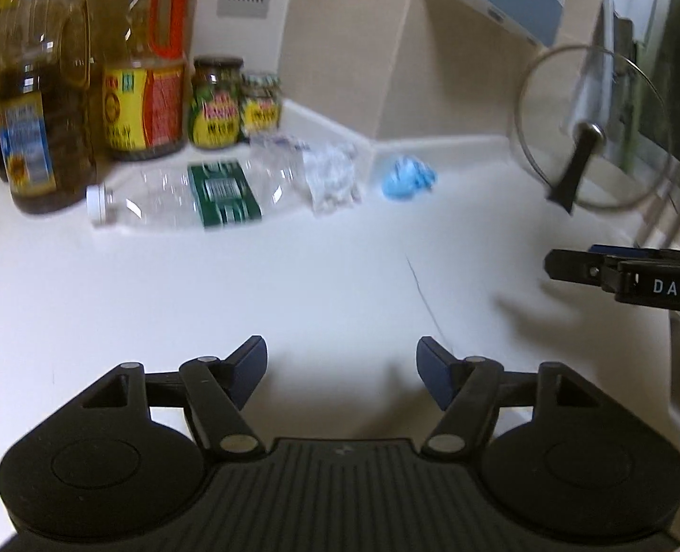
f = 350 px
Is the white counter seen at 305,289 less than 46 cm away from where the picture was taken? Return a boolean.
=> True
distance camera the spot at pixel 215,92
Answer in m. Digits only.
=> 0.373
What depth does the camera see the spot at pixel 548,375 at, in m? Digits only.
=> 0.080
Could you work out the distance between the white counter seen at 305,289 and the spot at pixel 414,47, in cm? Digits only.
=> 29.6
